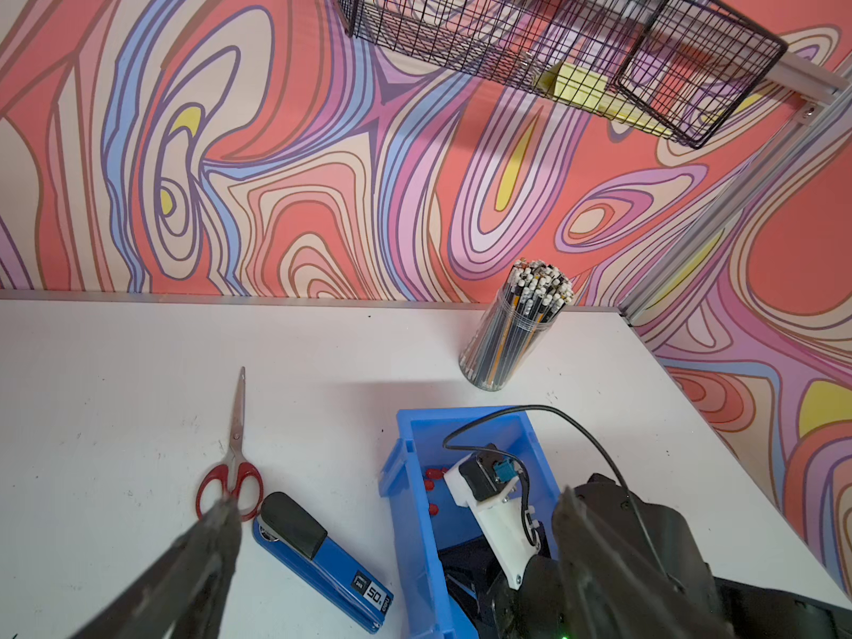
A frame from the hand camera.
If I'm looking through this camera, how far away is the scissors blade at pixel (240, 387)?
45.6 centimetres

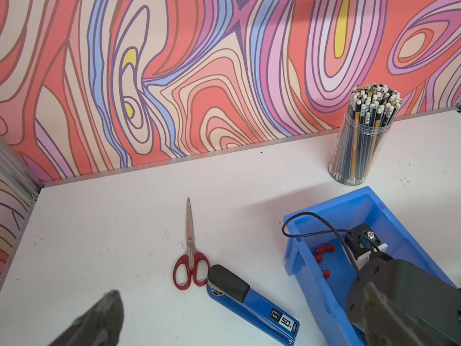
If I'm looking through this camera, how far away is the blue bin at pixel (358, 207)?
39.8 centimetres

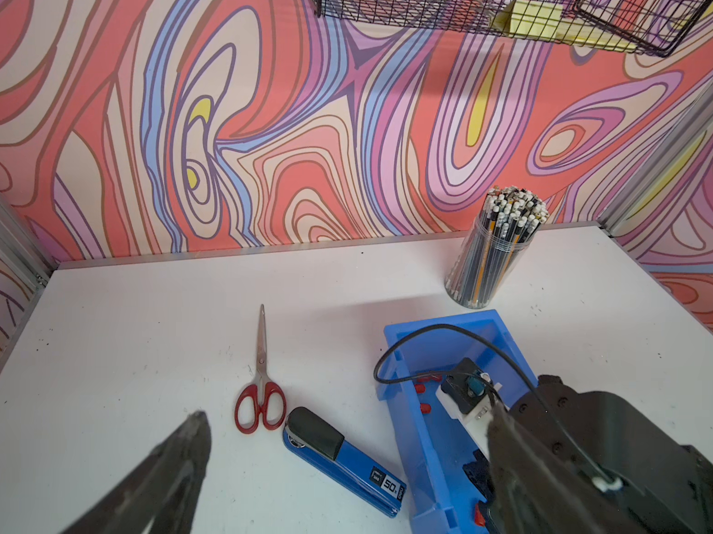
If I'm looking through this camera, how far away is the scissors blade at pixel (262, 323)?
47.7 centimetres

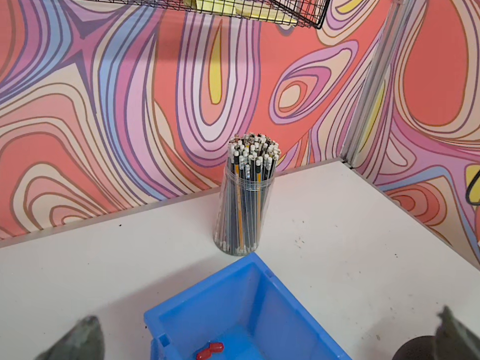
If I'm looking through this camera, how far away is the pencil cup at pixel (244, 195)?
52.1 centimetres

